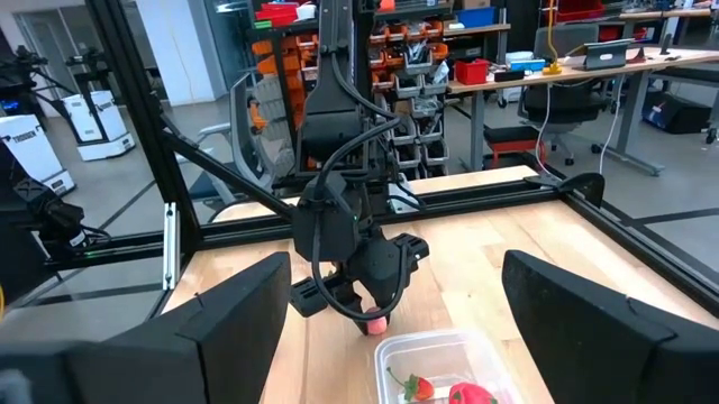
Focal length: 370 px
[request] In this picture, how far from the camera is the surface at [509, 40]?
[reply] 171.8in
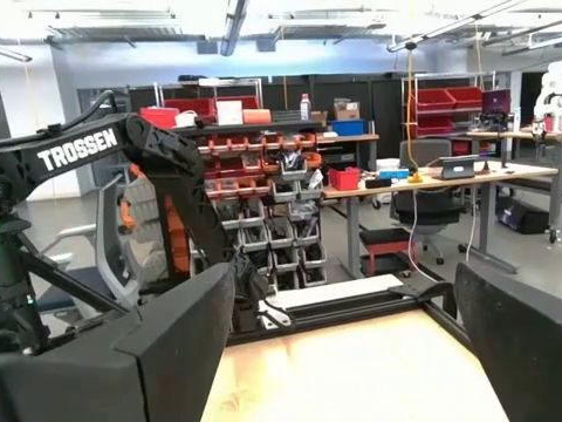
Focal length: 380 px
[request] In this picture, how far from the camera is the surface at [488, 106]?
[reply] 169.1in
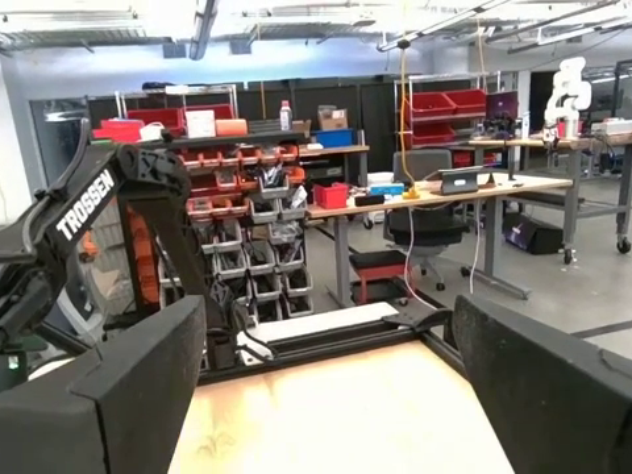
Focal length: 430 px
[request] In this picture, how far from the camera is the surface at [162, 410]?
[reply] 3.1in
